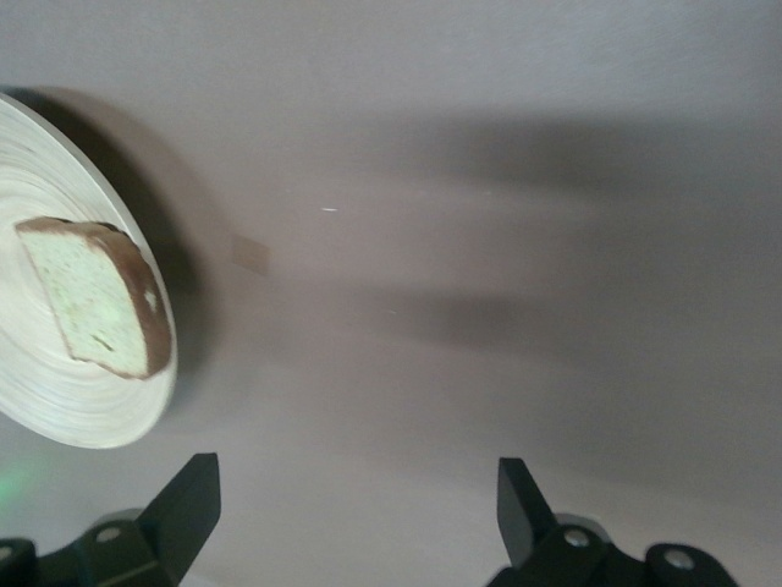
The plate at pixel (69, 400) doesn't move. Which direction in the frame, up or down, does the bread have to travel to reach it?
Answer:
down
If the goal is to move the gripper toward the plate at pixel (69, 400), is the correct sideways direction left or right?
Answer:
left
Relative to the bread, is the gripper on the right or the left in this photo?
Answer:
right
